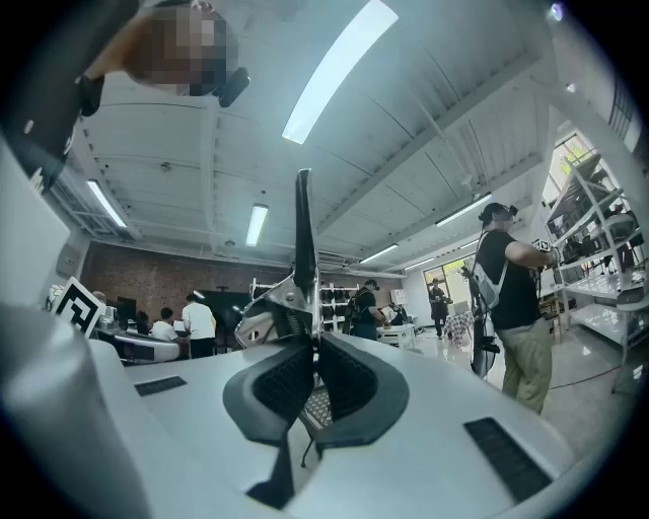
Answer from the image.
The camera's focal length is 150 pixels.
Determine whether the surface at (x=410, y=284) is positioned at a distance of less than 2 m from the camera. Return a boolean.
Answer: false
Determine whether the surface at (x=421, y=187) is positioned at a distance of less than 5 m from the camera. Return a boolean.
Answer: true
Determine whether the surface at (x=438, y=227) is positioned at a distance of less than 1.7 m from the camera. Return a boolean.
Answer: false
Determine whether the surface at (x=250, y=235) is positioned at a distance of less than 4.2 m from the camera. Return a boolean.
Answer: true
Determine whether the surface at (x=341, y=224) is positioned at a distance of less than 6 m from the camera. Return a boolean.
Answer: true
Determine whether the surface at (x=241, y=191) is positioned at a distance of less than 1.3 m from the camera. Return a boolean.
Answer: false
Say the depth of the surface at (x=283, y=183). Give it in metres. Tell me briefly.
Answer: Roughly 1.99 m.
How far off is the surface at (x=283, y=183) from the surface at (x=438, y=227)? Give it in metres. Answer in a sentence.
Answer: They're about 3.75 m apart.
